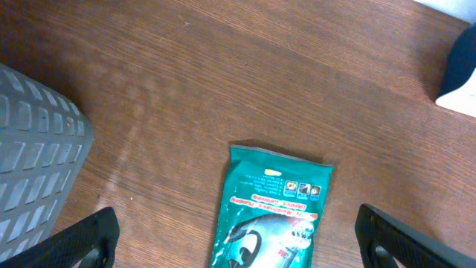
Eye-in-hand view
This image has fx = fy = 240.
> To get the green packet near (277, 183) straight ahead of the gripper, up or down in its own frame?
down
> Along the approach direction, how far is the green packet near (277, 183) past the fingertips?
roughly 18.3 cm
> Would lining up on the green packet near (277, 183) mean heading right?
yes
